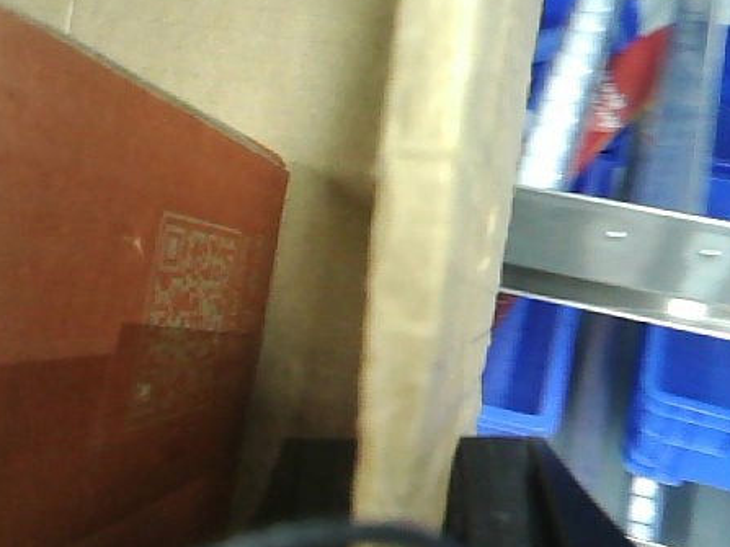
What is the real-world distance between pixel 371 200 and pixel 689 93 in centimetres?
34.5

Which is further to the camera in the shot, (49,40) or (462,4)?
(49,40)

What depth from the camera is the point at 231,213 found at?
19.2 centimetres

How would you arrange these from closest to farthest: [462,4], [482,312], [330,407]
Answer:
[462,4] < [482,312] < [330,407]

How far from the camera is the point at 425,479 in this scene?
0.305ft

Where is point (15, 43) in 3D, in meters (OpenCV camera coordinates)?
(-0.044, -0.029, 0.106)

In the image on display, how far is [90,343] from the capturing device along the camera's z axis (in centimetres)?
13.5

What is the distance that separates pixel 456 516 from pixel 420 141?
0.151ft

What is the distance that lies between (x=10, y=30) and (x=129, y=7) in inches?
7.89

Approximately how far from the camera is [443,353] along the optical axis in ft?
0.289

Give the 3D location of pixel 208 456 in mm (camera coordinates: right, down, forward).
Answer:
(-40, 47, 211)

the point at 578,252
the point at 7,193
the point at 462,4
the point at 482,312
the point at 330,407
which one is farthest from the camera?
the point at 578,252

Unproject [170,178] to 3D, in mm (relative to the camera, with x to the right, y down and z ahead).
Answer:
(-36, -18, 155)

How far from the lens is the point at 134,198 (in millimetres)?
143

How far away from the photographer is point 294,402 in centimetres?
26.0

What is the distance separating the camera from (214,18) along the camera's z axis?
28.5 cm

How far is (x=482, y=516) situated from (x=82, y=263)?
0.074 metres

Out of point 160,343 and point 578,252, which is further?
point 578,252

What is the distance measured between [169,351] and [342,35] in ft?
0.504

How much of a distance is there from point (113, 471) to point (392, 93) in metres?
0.103

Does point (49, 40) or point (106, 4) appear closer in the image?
point (49, 40)

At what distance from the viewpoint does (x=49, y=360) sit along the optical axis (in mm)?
126

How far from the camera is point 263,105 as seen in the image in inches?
11.03
